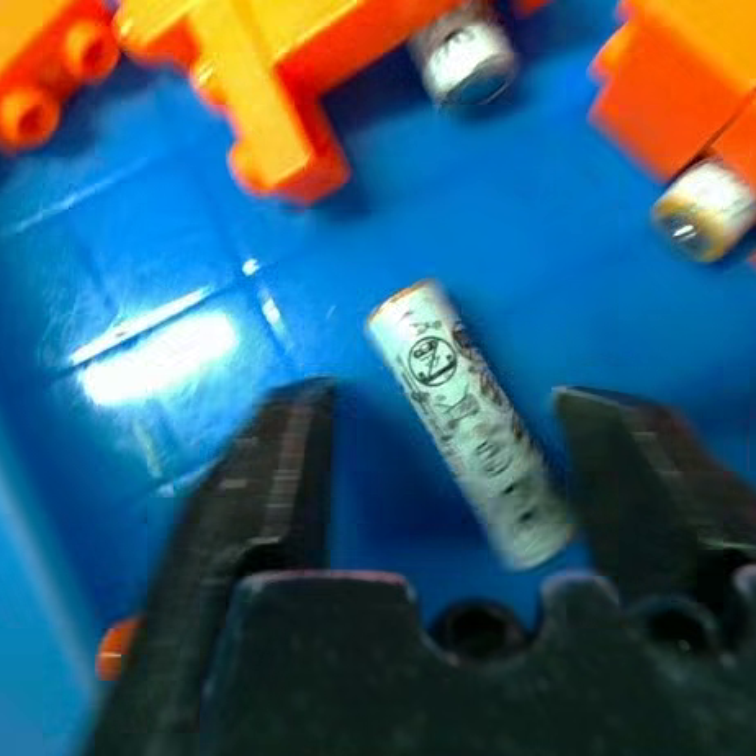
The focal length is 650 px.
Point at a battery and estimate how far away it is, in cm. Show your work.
Location: (480, 434)
Endpoints: (396, 294), (551, 557)
Apparent span = √((551 − 396)² + (557 − 294)²) = 305 px
Physical span ≈ 4.9 cm
Depth = focal length × physical span ÷ apparent span = 650 × 4.9 ÷ 305 = 10.4 cm
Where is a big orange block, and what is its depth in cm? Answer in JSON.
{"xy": [4, 77], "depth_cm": 10.0}
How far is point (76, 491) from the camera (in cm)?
10.6
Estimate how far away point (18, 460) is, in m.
0.106
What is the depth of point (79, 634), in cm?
10.4
